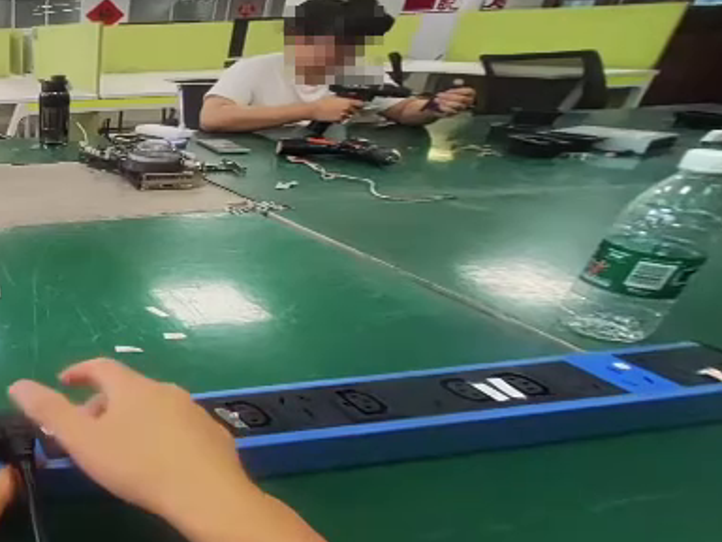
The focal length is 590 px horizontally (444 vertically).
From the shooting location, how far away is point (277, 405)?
485mm

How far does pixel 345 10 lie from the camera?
6.559ft

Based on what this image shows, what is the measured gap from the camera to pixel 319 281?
83.1cm

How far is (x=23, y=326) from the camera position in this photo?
564mm

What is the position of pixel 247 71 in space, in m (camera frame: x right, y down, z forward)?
(-0.265, -0.819, 2.007)

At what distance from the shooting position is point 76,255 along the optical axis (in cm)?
75.6

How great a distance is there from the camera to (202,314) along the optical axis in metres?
0.675

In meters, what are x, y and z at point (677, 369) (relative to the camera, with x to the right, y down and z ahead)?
(0.207, 0.098, 0.702)

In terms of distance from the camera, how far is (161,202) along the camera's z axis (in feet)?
3.458

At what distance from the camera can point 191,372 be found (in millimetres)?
576

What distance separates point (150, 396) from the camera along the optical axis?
31.5 cm

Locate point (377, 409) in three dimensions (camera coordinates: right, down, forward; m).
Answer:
(0.011, 0.128, 0.517)
